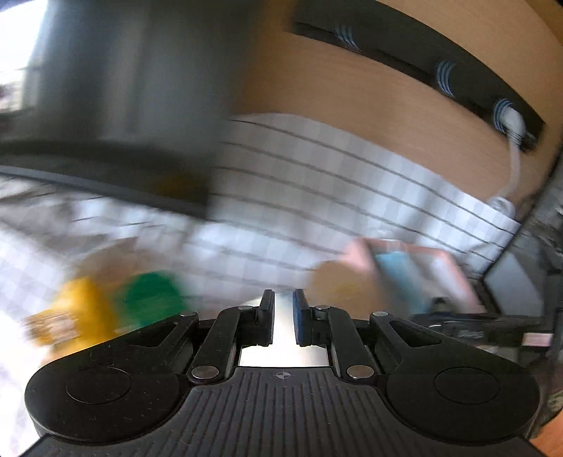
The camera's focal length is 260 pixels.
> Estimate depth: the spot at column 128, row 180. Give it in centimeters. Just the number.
24.9
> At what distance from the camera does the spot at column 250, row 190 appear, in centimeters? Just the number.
36.5
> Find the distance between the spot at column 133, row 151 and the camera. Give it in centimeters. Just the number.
23.1
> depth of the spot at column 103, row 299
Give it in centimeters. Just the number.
18.3
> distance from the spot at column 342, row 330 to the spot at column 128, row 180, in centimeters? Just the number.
26.9
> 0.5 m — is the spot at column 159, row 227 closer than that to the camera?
yes
